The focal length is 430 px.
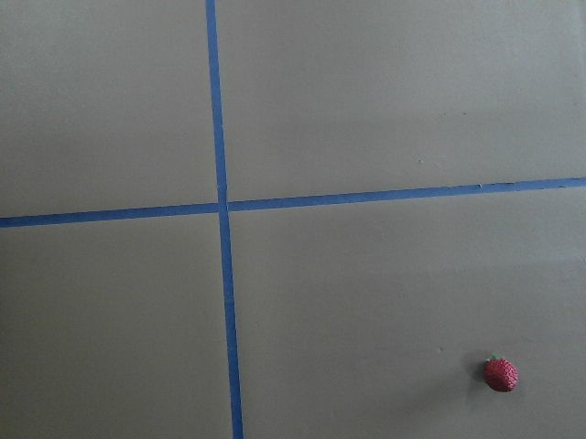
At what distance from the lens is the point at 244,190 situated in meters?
0.43

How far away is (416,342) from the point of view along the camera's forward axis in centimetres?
42.7

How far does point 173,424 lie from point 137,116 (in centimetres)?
30.7

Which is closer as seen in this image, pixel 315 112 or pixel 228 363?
pixel 228 363

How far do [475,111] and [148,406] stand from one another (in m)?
0.45

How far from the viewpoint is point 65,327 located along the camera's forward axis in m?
0.41

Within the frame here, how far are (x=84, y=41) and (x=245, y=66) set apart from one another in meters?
0.17

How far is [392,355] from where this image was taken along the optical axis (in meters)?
0.42

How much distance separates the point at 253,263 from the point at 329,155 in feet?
0.45

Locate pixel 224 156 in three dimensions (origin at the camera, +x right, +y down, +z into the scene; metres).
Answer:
(-0.070, -0.067, 0.435)

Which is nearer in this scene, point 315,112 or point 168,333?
point 168,333

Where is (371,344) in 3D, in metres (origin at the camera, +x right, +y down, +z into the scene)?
(0.078, 0.122, 0.424)

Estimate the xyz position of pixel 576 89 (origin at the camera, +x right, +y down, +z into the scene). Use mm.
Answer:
(309, -145, 462)

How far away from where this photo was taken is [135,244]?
42.2 centimetres

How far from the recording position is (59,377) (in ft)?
1.33

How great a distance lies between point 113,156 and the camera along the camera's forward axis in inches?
16.90

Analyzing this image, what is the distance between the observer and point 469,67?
0.46 metres

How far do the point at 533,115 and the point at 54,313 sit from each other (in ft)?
1.75

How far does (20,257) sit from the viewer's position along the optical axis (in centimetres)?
41.5

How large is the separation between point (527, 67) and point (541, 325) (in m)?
0.28
